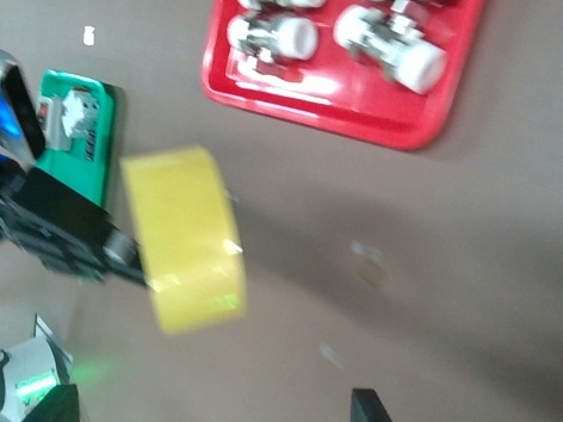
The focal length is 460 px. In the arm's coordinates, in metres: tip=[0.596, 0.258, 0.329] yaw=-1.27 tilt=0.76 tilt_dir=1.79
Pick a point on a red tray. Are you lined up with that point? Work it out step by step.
Red tray: pixel (333, 93)
Going straight down, the gripper lands at: (493, 277)
Error right in the picture ≈ -0.161 m
Error up in the picture ≈ 0.185 m
Picture right, in the arm's axes = (cos(yaw), sin(yaw)) = (cos(-1.27), sin(-1.27)) = (0.296, -0.955)
Picture up, in the arm's axes = (-sin(yaw), cos(yaw)) = (0.955, 0.296)
Move = error right · picture right + error up · picture up = -0.161 · (0.296, -0.955) + 0.185 · (0.955, 0.296) = (0.129, 0.209) m
Goal = tip + move = (0.596, 0.258) + (0.129, 0.209) = (0.725, 0.467) m
Distance to move = √(0.129² + 0.209²) = 0.246 m
Lined up (within 0.02 m)? 0.246 ≥ 0.02, so no
